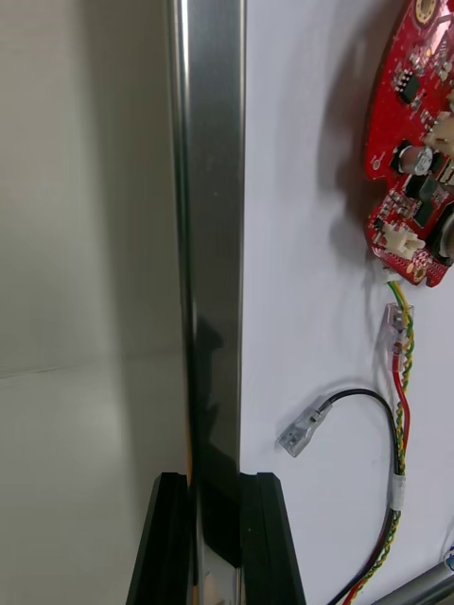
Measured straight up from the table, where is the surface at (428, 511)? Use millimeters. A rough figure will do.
0
